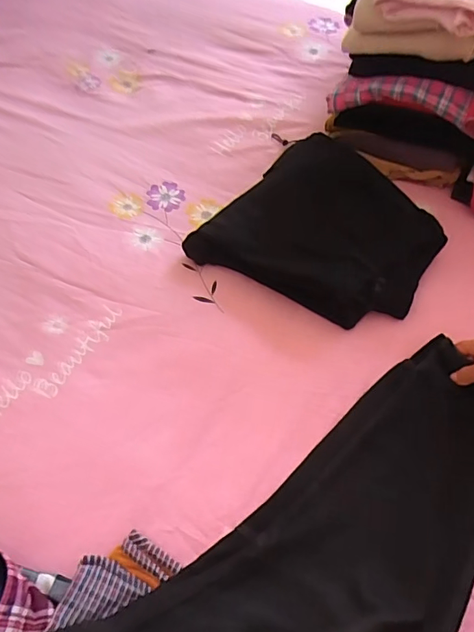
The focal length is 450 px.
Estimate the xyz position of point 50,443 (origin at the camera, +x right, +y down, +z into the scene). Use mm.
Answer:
(-251, 172, 612)

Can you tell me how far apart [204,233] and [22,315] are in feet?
1.019

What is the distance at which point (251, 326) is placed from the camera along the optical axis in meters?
0.687

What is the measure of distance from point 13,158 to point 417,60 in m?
0.709

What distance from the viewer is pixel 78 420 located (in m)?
0.626

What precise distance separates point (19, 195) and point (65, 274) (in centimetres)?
19.0

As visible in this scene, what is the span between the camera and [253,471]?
605 millimetres

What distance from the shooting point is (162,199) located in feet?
2.657

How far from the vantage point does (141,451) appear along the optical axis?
0.611m

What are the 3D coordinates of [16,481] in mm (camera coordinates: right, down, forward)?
(-288, 217, 592)

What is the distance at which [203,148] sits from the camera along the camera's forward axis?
853 mm

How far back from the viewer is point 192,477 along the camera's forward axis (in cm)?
60.3

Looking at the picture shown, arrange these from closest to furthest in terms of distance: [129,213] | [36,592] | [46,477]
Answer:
[36,592] < [46,477] < [129,213]

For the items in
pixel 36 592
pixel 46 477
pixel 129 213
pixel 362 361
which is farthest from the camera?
pixel 129 213

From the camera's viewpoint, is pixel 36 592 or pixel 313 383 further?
pixel 313 383

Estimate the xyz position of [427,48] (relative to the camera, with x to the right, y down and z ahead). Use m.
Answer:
(0.286, -0.400, 0.676)

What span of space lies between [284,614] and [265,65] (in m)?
0.962

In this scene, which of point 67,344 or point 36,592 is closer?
point 36,592

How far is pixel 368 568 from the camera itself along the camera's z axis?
531 millimetres

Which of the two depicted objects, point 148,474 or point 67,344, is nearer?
point 148,474

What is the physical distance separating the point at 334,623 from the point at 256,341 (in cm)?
35.8

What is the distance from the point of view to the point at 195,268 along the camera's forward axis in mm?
736

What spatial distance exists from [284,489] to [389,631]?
0.600 feet
